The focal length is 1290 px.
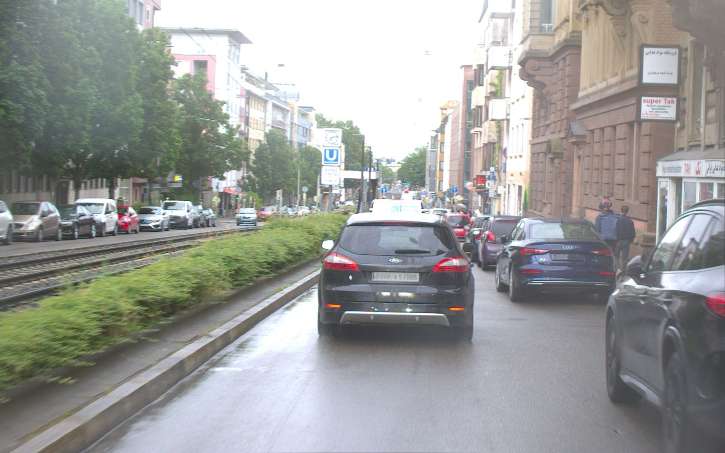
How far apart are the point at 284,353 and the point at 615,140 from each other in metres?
26.9

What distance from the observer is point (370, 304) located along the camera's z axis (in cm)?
1376

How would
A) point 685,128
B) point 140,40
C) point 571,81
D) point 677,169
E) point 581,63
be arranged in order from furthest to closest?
1. point 140,40
2. point 571,81
3. point 581,63
4. point 685,128
5. point 677,169

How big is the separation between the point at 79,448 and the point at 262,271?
12.9m

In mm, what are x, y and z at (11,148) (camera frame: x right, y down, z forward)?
(-13754, -2892, 51084)

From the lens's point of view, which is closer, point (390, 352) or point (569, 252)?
point (390, 352)

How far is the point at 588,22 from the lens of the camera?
151 ft

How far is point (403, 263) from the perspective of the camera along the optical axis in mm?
13803

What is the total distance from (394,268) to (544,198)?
45.6 meters

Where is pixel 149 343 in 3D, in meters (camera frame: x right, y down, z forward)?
(-1.88, 1.07, 11.51)

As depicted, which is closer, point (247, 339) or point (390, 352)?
point (390, 352)

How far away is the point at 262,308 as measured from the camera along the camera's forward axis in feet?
53.7

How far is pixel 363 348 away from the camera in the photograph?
1349 cm

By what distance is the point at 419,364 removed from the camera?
12.1 metres

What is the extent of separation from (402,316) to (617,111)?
2456cm

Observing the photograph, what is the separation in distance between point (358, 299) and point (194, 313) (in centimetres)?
178

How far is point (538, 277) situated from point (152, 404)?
12.6m

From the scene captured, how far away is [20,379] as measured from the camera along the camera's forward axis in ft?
26.5

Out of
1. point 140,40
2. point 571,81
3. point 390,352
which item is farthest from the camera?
point 140,40

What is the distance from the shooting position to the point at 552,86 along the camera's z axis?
5417 centimetres

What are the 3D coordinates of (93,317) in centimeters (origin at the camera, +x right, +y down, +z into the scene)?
(-206, 74, 1003)

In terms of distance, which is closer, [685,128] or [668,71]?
[668,71]

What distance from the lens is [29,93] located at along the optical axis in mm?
50903
